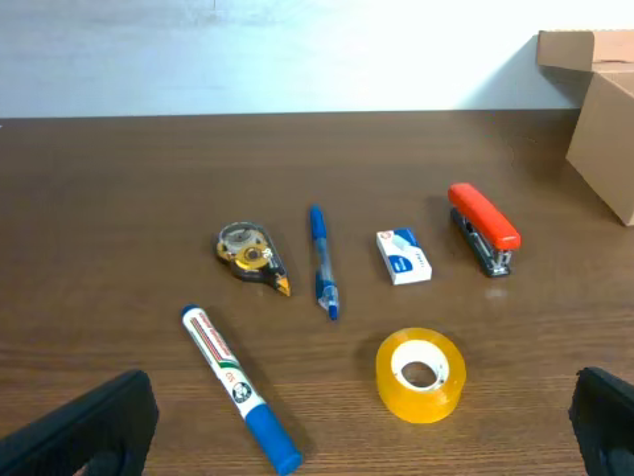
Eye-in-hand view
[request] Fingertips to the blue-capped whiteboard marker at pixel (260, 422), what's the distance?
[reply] 6.6 inches
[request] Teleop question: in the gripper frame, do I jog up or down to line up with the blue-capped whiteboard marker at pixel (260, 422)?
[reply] down
